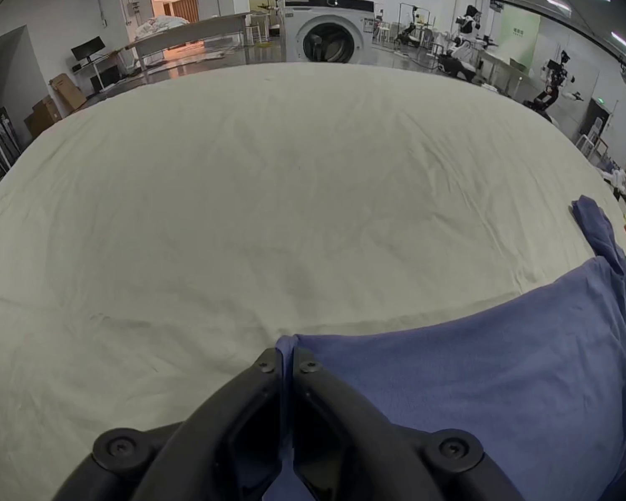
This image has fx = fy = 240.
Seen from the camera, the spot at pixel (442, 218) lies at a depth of 7 inches.
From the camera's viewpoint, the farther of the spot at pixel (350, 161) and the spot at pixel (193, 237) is the spot at pixel (350, 161).
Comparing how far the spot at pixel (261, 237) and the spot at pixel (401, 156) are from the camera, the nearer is the spot at pixel (261, 237).
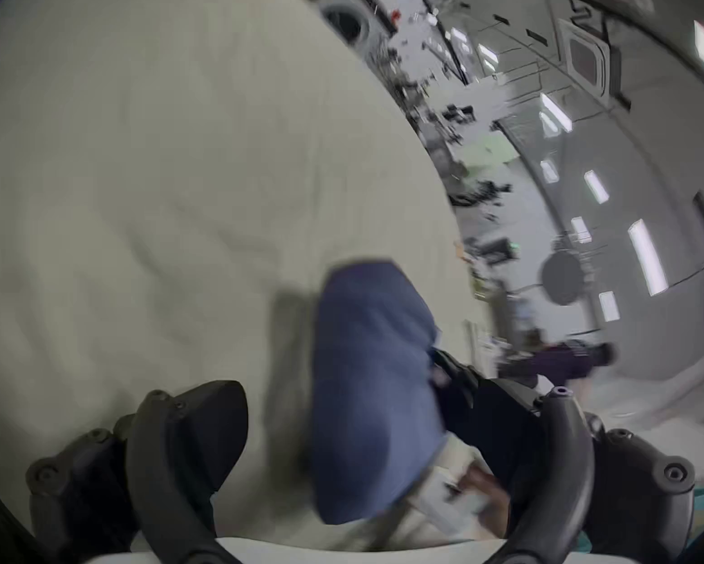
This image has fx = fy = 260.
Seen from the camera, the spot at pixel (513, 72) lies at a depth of 174 inches.
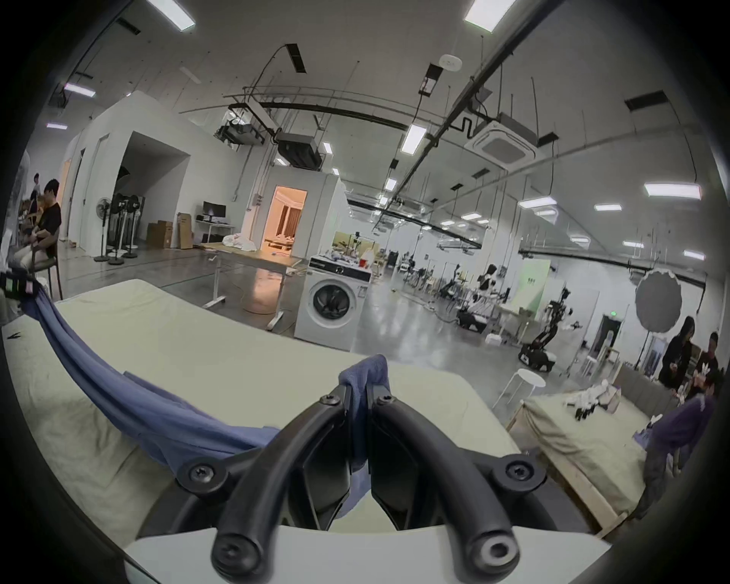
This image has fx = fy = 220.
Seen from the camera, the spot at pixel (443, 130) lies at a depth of 123 inches.
